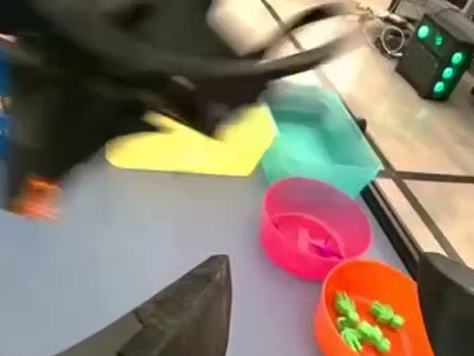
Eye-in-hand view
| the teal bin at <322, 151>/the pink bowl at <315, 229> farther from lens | teal bin |
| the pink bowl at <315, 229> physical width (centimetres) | 11.3 |
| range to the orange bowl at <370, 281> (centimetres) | 43.6 |
